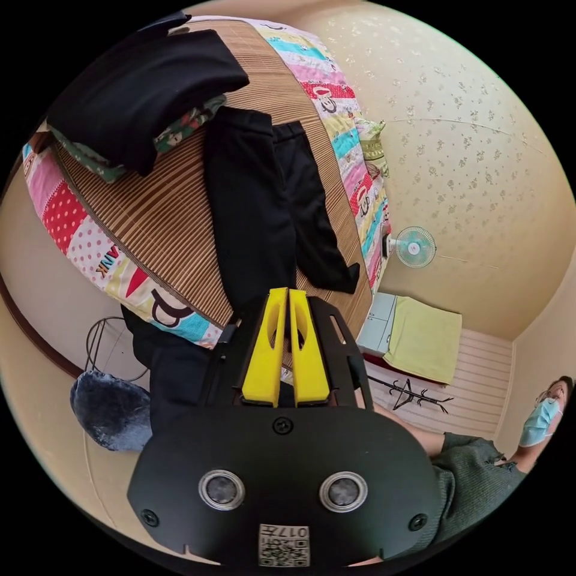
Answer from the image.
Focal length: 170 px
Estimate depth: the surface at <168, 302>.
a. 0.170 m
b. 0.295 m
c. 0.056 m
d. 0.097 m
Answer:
b
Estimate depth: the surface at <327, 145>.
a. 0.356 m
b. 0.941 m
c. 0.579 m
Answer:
c
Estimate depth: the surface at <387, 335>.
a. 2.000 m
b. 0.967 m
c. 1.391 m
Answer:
a
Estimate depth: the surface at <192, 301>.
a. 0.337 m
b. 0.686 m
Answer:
a
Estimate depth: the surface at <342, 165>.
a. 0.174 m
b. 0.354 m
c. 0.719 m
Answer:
c
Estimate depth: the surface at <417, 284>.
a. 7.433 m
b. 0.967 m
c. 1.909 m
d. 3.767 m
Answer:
c
